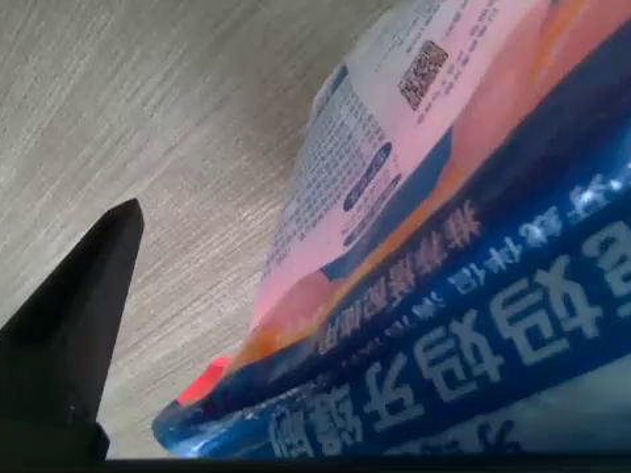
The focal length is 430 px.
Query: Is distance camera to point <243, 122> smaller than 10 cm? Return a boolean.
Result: False
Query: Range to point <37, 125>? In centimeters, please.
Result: 20.5 cm.
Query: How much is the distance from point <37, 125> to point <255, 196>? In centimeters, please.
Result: 11.9 cm.
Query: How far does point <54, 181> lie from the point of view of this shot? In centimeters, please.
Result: 21.8 cm.
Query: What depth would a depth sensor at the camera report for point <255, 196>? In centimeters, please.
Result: 20.4 cm.
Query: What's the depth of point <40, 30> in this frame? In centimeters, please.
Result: 18.4 cm.
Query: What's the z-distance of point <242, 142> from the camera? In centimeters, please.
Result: 19.3 cm.
